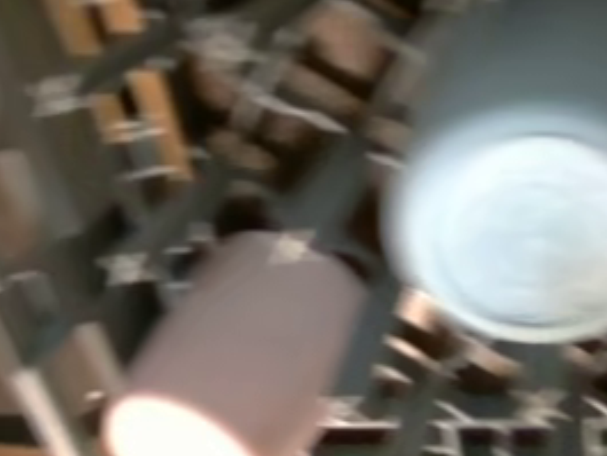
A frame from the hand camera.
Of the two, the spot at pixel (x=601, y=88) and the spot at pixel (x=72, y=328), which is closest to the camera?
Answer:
The spot at pixel (x=601, y=88).
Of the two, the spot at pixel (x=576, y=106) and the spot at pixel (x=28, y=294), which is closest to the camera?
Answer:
The spot at pixel (x=576, y=106).
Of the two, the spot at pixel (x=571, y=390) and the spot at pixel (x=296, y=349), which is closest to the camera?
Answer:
The spot at pixel (x=296, y=349).
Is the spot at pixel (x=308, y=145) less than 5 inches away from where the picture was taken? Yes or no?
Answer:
No.
